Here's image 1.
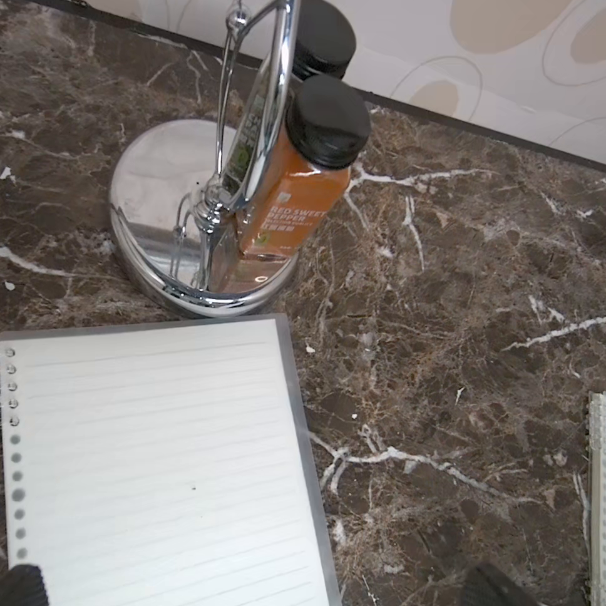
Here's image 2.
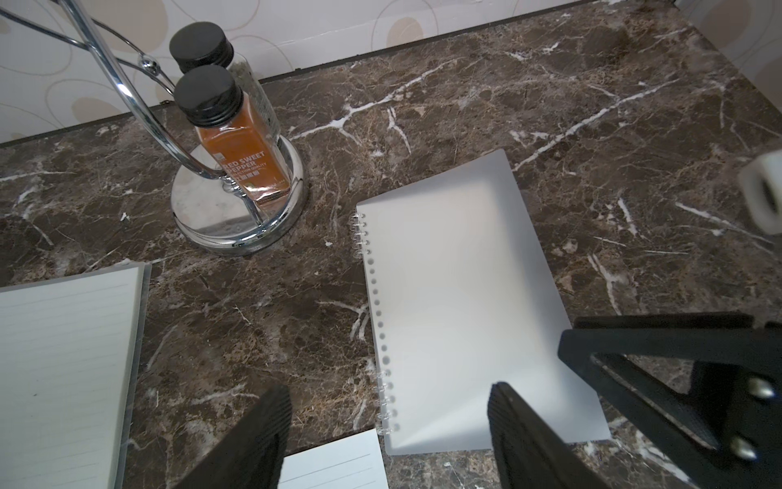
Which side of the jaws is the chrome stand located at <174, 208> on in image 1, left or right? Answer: left
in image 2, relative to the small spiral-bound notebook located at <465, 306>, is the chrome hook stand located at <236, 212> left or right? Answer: left
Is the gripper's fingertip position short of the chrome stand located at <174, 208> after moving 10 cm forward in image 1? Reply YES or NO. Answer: YES
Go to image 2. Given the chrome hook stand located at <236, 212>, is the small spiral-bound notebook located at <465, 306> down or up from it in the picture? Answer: down
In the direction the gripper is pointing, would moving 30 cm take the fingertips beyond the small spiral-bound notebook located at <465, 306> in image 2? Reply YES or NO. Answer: YES
